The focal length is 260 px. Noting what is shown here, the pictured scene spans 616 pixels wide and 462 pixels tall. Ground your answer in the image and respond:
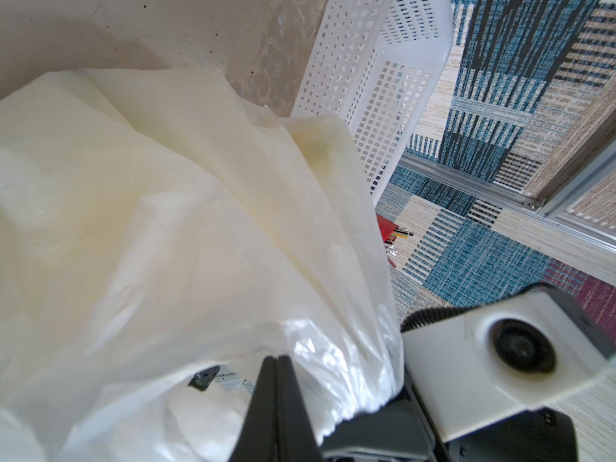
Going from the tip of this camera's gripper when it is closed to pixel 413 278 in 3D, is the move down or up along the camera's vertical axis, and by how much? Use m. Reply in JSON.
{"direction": "down", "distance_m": 0.073}

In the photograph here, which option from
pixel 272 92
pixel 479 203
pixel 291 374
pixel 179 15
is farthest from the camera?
pixel 479 203

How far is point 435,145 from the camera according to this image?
0.766 meters

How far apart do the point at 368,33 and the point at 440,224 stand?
2.051 ft

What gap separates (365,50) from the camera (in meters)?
0.269

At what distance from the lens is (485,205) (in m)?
0.764

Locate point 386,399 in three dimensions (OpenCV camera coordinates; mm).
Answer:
(36, 73, 127)

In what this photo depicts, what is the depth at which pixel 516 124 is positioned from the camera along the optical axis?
58.0 centimetres

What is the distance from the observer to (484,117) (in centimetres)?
60.7

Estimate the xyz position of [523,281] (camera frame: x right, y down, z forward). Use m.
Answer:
(0.508, 0.111, 0.679)

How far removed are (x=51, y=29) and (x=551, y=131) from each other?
755 millimetres

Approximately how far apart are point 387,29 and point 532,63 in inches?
10.21

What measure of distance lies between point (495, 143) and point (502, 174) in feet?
0.331

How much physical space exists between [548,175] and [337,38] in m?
0.602

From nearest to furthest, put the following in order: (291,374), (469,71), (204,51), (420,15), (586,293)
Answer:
(291,374), (204,51), (420,15), (469,71), (586,293)

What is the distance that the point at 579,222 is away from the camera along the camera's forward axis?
2.181 ft

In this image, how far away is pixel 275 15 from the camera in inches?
11.33

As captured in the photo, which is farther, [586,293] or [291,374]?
[586,293]

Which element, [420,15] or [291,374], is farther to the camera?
[420,15]

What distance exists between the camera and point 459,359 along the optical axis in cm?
13.2

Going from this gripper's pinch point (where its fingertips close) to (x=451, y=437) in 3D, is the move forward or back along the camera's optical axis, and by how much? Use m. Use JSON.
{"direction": "forward", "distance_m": 0.033}

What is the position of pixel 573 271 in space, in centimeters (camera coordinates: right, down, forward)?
(59.7, 8.5, 65.8)

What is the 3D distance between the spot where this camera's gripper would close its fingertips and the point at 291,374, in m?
0.014

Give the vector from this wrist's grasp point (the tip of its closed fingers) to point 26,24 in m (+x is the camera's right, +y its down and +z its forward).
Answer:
(-0.170, -0.172, 0.047)

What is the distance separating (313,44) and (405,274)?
603 millimetres

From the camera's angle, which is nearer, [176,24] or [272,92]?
[176,24]

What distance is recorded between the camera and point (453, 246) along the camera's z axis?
75.1cm
